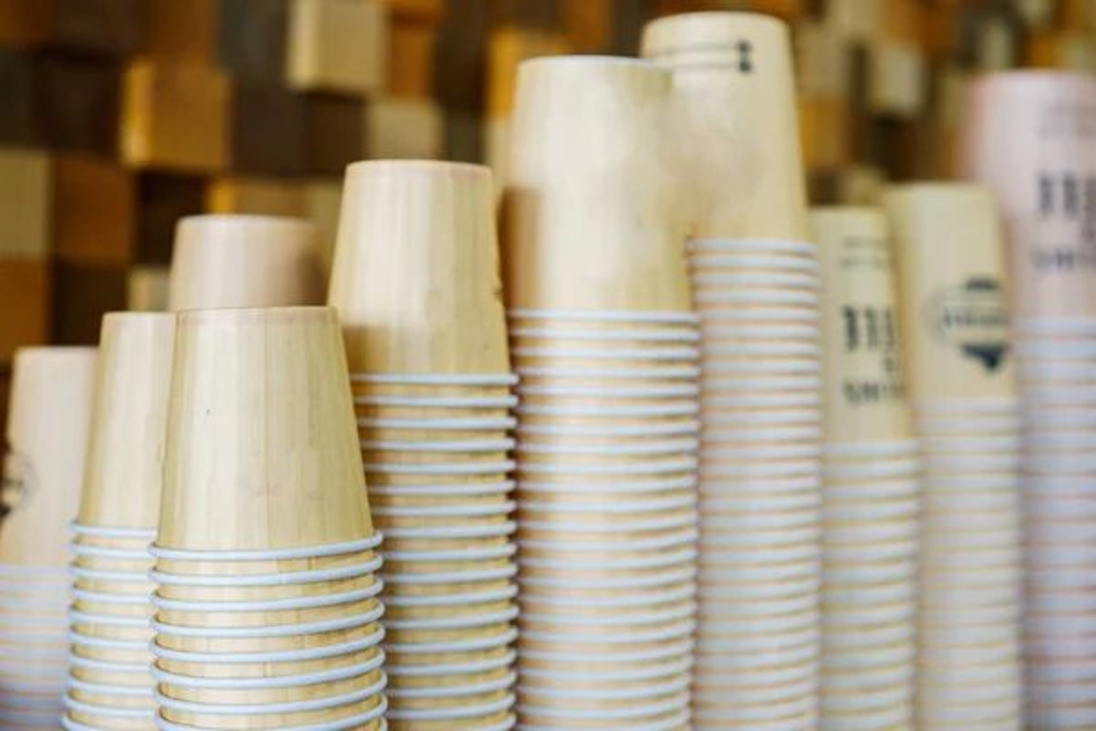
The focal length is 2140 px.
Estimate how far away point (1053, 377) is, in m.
1.521
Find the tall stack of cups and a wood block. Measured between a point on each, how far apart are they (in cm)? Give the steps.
Tall stack of cups: at (603, 397), depth ≈ 116.5 cm
Wood block: at (176, 117), depth ≈ 133.0 cm
Offset in the image plane ≈ 31.2 cm
Depth offset = 133.0 − 116.5 = 16.5 cm
Straight-line distance = √(offset in the image plane² + depth offset²) = √(31.2² + 16.5²) = 35.3 cm
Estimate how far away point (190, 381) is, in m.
1.024
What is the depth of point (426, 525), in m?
1.108
